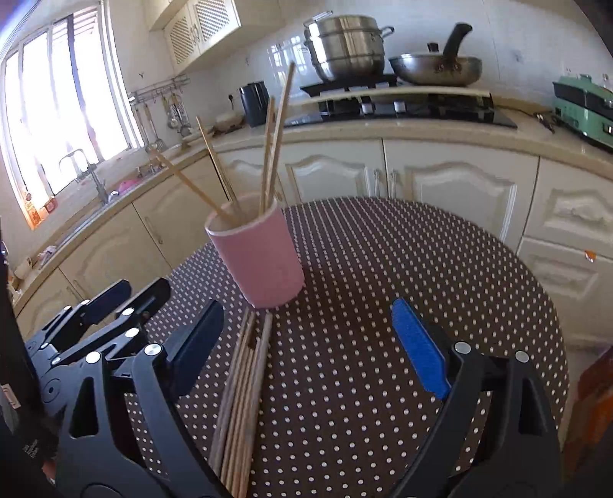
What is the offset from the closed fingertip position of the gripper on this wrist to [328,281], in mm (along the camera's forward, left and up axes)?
(152, -23, -19)

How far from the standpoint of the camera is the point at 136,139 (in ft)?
3.71

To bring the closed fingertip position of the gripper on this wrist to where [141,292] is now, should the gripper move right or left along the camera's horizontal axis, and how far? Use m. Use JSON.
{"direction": "left", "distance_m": 0.115}

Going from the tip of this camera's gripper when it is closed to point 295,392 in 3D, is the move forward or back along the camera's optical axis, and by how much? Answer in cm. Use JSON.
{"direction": "forward", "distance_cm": 4.8}

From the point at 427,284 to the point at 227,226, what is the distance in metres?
0.24

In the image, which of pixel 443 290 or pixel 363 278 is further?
pixel 363 278

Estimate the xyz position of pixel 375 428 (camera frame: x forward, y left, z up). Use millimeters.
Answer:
(134, -53, -151)

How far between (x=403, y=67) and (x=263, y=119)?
2.422ft

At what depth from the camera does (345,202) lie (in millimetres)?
424

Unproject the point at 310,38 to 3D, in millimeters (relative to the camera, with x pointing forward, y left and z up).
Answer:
(619, -6, 704)

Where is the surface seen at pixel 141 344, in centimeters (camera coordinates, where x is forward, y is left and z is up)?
(8.6, 8.3, -5.4)

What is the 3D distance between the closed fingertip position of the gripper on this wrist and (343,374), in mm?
106

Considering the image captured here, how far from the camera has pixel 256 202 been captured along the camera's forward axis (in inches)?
10.52

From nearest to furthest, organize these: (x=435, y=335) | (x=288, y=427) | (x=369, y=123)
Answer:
1. (x=435, y=335)
2. (x=288, y=427)
3. (x=369, y=123)

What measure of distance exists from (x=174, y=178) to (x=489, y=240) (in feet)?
3.55

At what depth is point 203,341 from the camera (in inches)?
3.43

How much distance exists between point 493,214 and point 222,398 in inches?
25.99

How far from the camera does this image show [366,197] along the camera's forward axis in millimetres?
419

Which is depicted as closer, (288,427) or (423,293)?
(288,427)

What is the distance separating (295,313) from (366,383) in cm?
11.2

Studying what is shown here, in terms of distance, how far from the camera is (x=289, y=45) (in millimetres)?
1009

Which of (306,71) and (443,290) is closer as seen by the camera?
(443,290)

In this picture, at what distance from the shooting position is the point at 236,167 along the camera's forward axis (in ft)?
3.15

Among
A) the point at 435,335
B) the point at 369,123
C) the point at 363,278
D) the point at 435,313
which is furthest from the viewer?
the point at 369,123

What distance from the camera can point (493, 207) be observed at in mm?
455

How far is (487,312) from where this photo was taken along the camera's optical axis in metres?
0.18

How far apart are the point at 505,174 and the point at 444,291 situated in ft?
1.33
